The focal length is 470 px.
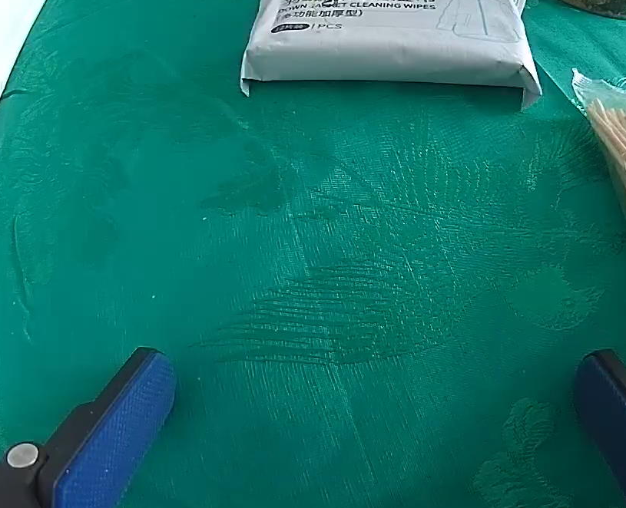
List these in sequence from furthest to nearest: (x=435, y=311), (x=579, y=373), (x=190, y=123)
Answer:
(x=190, y=123) > (x=435, y=311) > (x=579, y=373)

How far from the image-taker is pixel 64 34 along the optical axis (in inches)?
8.83

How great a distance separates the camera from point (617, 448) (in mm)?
79

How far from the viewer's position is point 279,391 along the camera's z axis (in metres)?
0.11

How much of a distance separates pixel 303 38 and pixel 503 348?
0.13m

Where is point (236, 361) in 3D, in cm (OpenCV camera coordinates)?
(-2.0, 2.8, 11.9)

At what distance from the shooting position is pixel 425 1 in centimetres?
16.7

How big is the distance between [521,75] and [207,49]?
13.3 cm

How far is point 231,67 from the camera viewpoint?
0.603 feet

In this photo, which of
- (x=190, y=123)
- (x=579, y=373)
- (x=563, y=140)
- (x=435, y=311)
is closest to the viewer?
(x=579, y=373)

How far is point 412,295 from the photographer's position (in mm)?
123

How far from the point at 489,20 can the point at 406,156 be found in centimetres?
7.0

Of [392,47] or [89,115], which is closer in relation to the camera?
[392,47]

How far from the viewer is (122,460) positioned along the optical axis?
88 mm

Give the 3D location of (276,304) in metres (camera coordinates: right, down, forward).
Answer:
(-0.010, 0.013, 0.126)

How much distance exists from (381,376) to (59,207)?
124 millimetres

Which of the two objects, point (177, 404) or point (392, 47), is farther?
point (392, 47)

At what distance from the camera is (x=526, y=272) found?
0.12 metres

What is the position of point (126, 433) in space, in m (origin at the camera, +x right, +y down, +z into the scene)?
(-0.041, 0.038, 0.091)

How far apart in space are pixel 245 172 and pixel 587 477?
13.4cm

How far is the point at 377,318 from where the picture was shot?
121 mm

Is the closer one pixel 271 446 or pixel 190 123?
pixel 271 446

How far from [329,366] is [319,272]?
27mm
